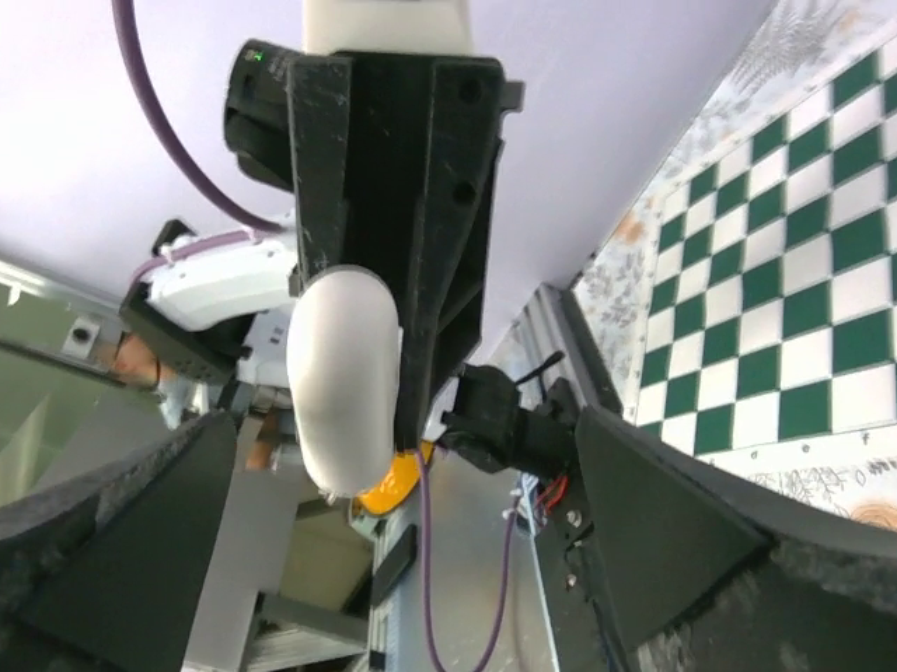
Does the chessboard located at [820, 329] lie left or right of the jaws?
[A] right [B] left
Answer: A
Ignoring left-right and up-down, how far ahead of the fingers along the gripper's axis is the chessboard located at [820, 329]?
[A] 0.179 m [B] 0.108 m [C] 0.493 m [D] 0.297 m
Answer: A
